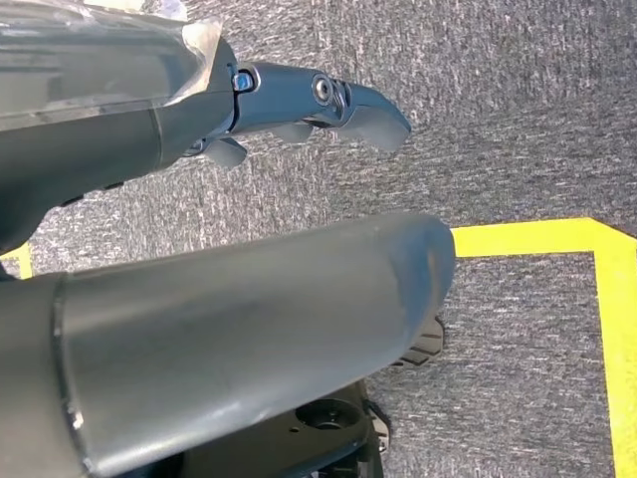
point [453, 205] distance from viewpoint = 64 cm
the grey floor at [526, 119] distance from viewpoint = 61 cm
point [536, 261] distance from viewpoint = 61 cm
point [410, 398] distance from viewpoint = 66 cm
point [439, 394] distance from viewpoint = 65 cm
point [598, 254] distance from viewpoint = 59 cm
